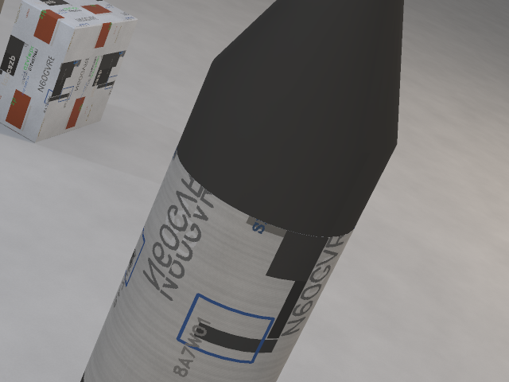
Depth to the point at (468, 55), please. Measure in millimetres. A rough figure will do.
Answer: 1806 mm.
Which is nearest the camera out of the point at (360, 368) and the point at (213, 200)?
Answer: The point at (213, 200).
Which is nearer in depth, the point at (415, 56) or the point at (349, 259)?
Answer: The point at (349, 259).
